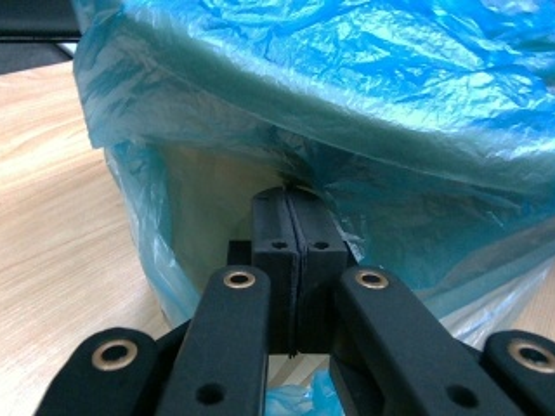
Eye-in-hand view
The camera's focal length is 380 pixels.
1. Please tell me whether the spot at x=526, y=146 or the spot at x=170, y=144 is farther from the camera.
The spot at x=170, y=144.
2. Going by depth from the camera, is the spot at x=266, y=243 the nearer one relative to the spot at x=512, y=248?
Yes.
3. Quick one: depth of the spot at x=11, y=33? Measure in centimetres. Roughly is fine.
86 centimetres.
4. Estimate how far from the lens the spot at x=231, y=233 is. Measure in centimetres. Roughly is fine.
13 centimetres.
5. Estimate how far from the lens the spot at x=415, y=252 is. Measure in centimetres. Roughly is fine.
12 centimetres.
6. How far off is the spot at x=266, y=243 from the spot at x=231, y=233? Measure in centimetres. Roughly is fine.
5 centimetres.
